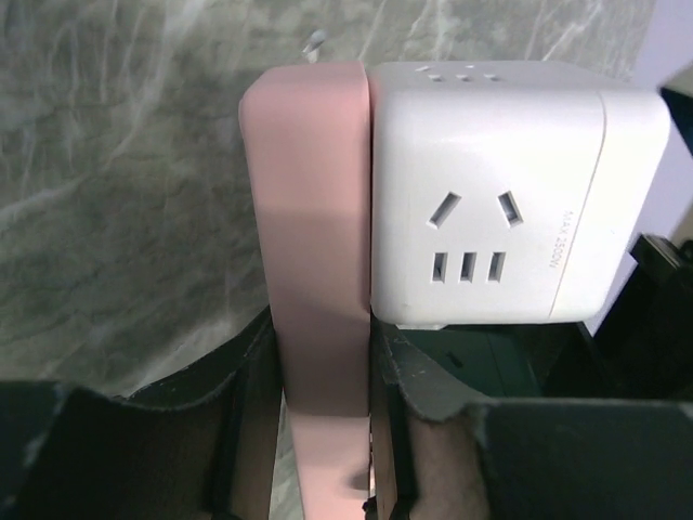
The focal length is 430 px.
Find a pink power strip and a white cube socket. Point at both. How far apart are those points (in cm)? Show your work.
Pink power strip: at (304, 113), depth ≈ 8.8 cm
White cube socket: at (515, 167), depth ≈ 8.8 cm
Offset across the image ≈ 4.6 cm
Depth offset = 8.8 - 8.8 = 0.0 cm
Total distance = √(offset across the image² + depth offset²) = √(4.6² + 0.0²) = 4.6 cm
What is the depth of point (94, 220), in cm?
11.8
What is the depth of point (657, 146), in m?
0.09
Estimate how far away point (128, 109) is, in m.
0.12
